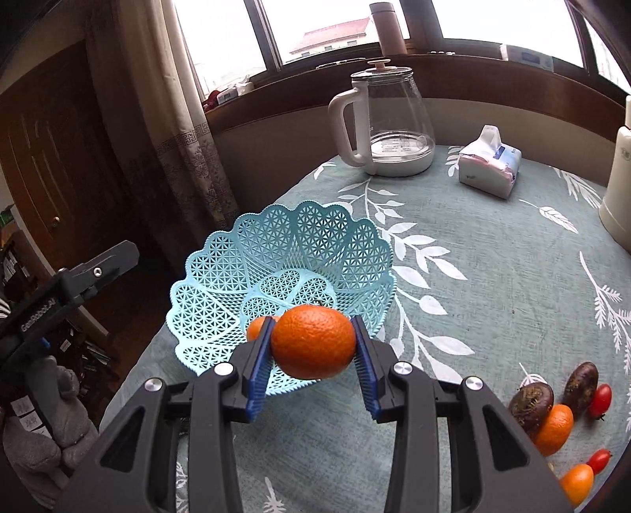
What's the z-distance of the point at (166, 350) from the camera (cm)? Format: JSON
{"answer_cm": 23.0}

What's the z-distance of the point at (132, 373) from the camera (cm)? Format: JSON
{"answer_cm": 22.1}

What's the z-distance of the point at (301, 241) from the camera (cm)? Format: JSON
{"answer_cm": 28.7}

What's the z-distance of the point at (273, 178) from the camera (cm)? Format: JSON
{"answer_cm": 87.8}

